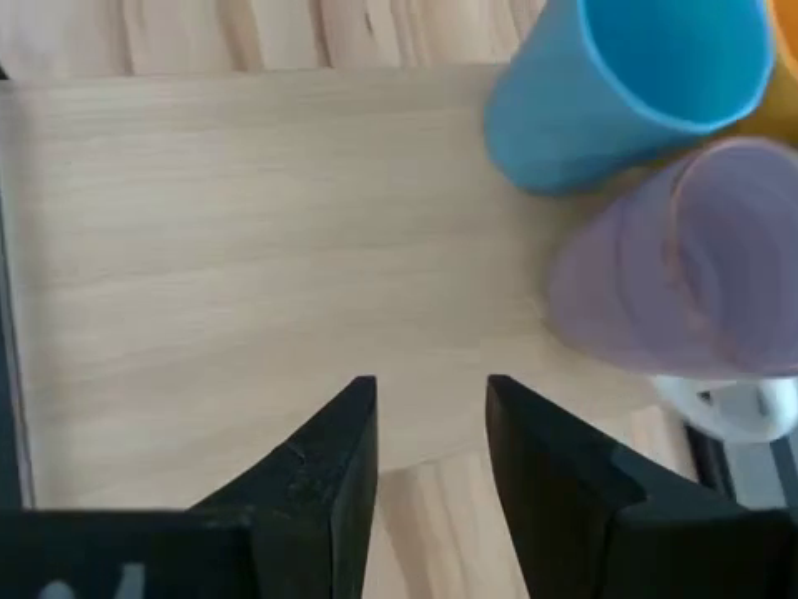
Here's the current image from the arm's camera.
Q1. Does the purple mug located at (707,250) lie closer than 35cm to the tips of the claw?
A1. Yes.

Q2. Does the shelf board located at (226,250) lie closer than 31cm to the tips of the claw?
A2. Yes.

